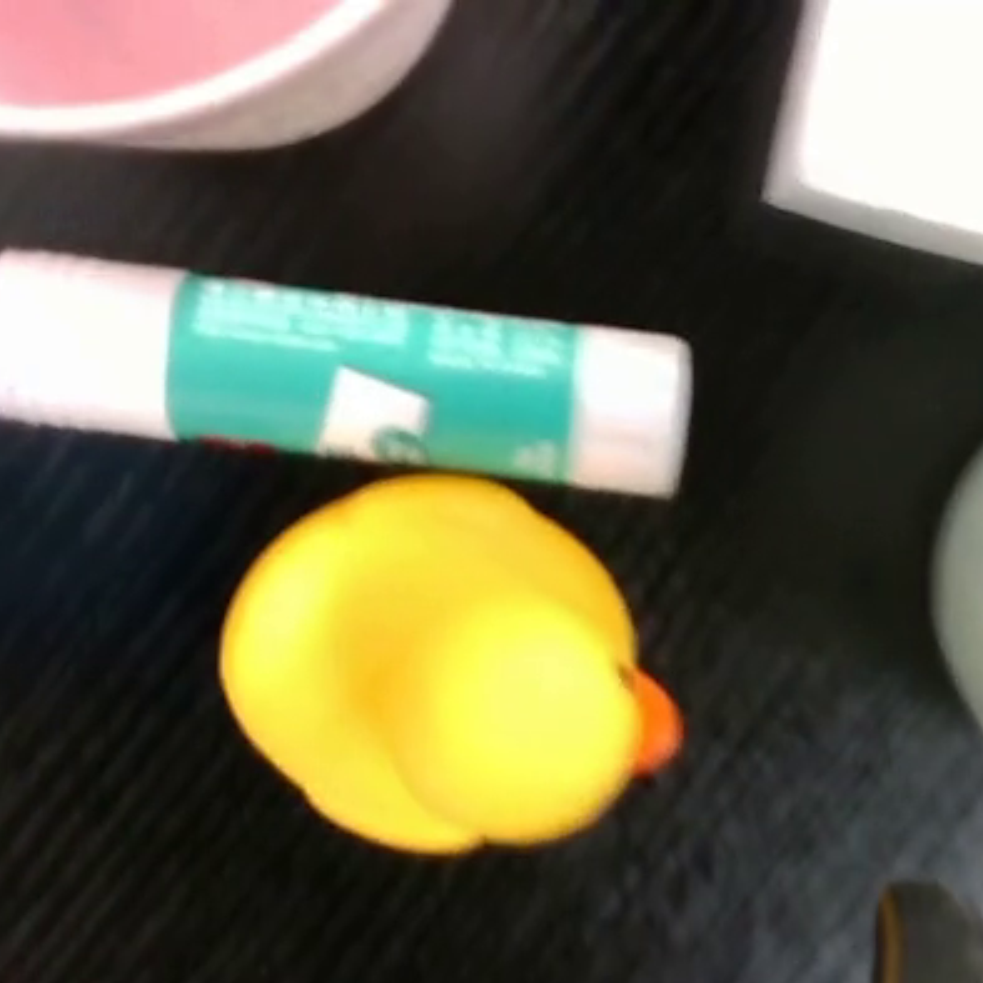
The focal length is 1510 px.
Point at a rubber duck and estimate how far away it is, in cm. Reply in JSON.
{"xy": [425, 662], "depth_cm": 16.9}
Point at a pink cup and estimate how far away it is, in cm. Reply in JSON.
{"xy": [121, 73], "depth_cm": 19.2}
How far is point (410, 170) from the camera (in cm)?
19.8
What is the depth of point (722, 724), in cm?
20.8
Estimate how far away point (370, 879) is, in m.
0.206
